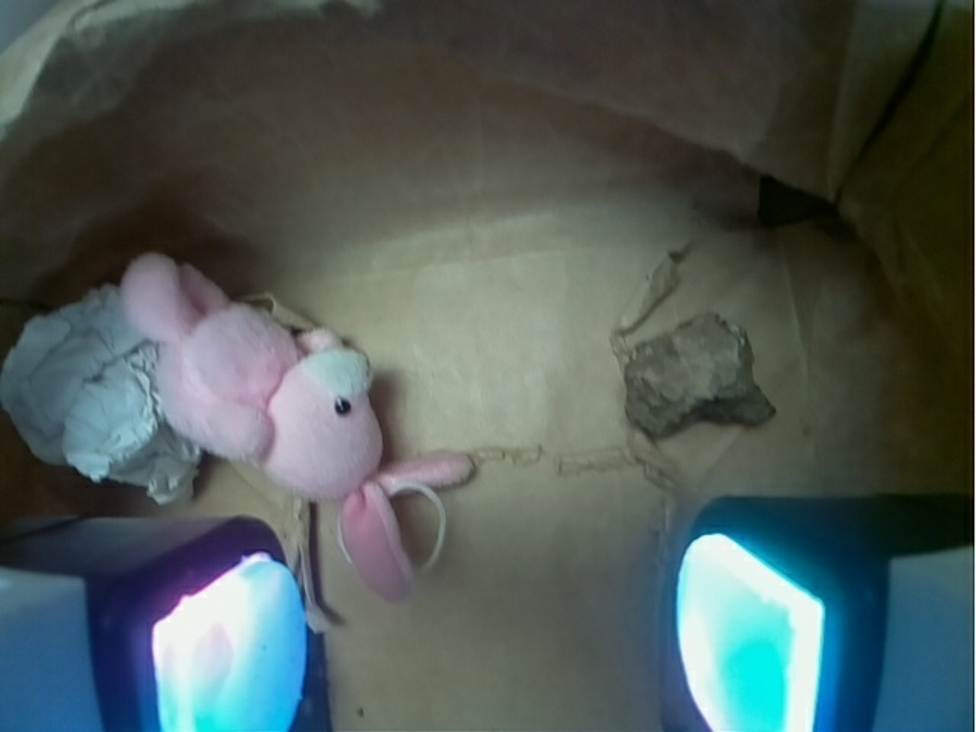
estimated width of the rock located at 690,374:
30 mm.
the rock located at 690,374 depth value:
121 mm.
